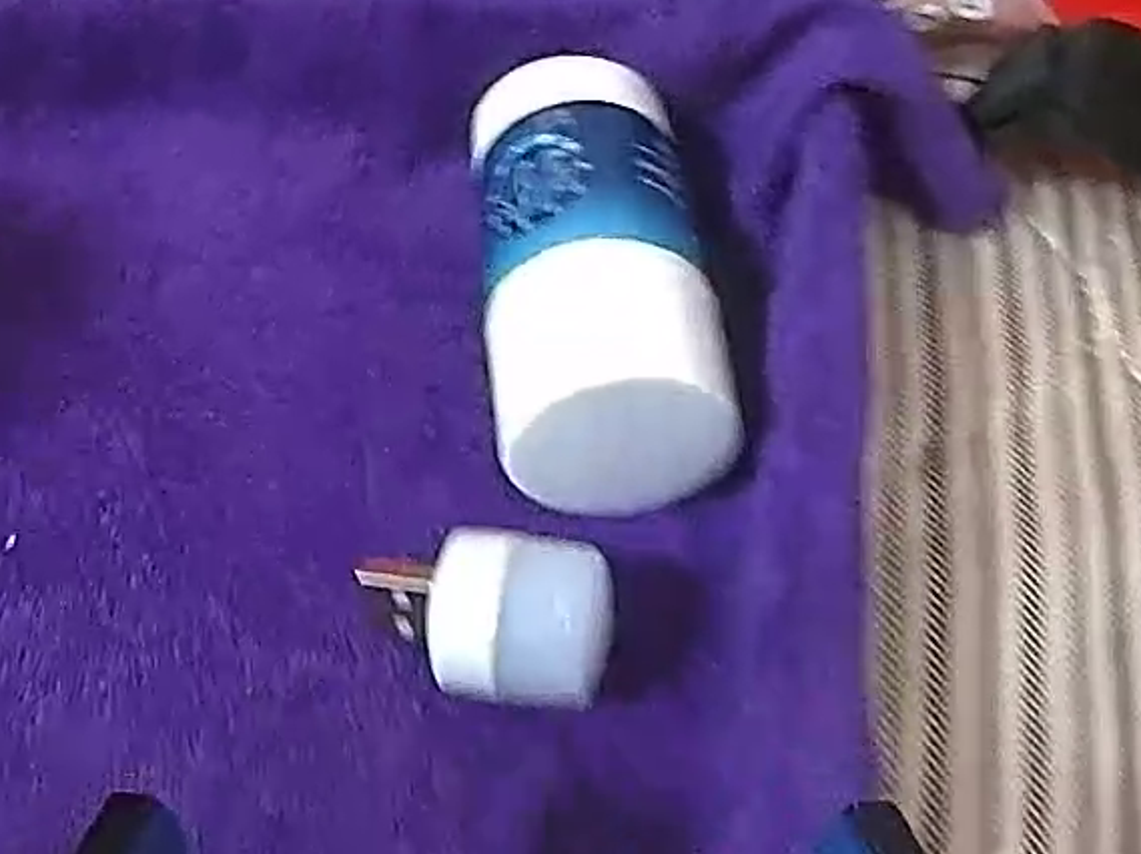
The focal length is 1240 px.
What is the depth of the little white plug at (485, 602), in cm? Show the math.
Actual size ≈ 2.4 cm
Endpoints: (485, 530), (485, 702)
Apparent size = 702 − 530 = 172 px
Depth = focal length × actual size / apparent size = 1240 × 2.4 / 172 = 17.3 cm
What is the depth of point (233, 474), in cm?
20.7
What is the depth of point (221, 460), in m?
0.21
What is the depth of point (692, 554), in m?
0.19
